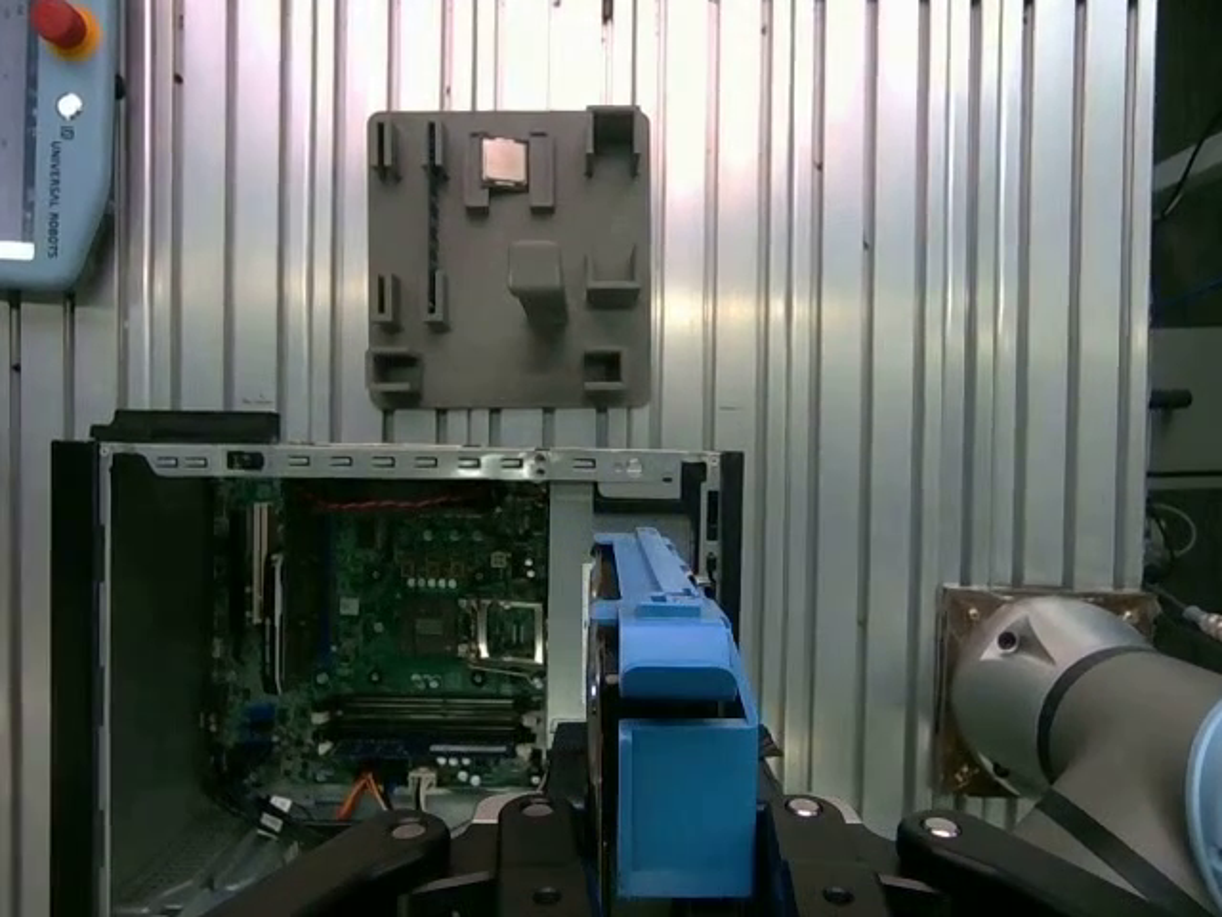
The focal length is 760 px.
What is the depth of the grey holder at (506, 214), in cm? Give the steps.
Actual span ≈ 21.5 cm
Opposite edges: (508, 113), (508, 405)
Span in the image = 405 - 113 = 292 px
Distance = focal length · actual span / span in the image = 760 · 21.5 / 292 = 56.0 cm
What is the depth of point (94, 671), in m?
0.393
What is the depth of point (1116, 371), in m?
0.574
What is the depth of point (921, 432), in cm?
57.3
